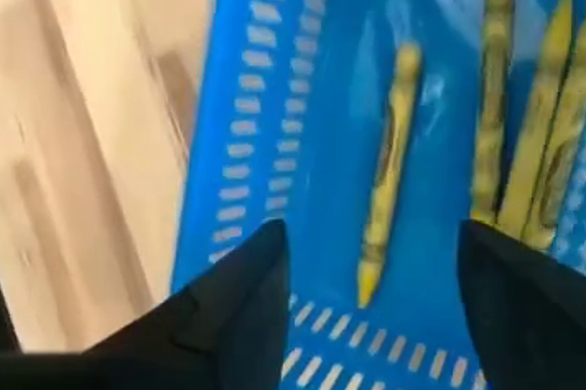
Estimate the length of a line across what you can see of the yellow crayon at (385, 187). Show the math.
True size ≈ 9.4 cm
Endpoints: (364, 307), (411, 45)
Size in pixels = √((411 - 364)² + (307 - 45)²) = 266 px
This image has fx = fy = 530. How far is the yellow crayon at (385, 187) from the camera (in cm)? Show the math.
Depth = focal length · true size / size in pixels = 530 · 9.4 / 266 = 18.7 cm
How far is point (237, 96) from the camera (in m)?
0.157
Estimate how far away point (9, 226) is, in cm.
26.4
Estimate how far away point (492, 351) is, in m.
0.088
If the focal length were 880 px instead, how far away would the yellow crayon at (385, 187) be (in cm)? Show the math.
Depth = focal length · true size / size in pixels = 880 · 9.4 / 266 = 31.1 cm
